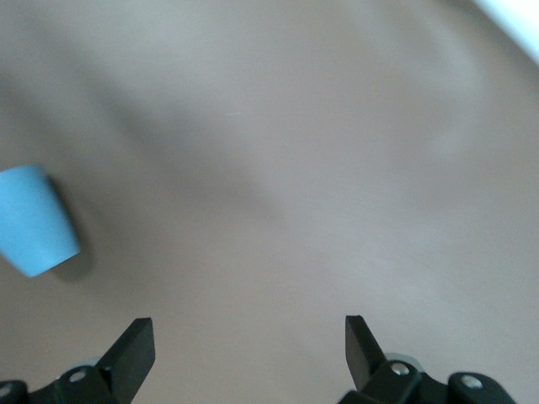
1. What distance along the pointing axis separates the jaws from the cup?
Looks like 17.9 cm.
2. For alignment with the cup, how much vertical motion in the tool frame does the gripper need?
You need 0.3 cm up.
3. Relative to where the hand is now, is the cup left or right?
Pretty sure it's left.
